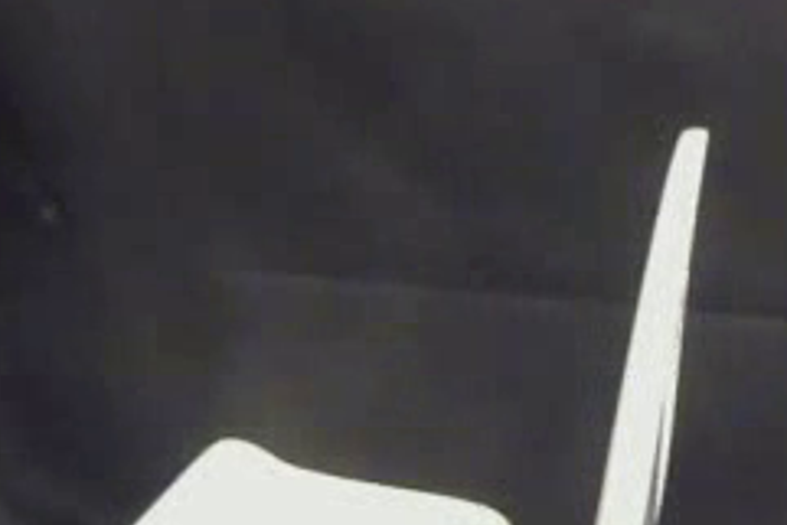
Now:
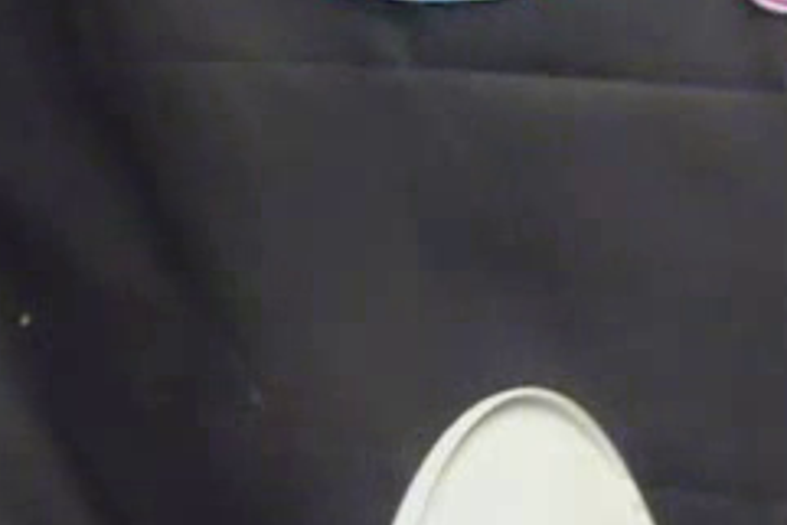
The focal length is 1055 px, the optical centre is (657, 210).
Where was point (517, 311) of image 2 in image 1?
[335, 98]
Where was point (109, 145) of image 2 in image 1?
out of view
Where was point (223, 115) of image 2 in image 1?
out of view
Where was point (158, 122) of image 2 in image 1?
out of view
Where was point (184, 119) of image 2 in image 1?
out of view
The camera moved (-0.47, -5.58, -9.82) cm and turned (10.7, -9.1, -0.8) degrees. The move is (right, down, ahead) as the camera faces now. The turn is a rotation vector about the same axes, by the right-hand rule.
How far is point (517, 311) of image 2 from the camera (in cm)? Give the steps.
Same point in image 1: (335, 98)
Lens distortion: too large to triangulate
Estimated depth ≈ 96.4 cm
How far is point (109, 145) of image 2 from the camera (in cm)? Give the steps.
Same point in image 1: out of view, so can't triangulate
Estimated depth ≈ 101.7 cm
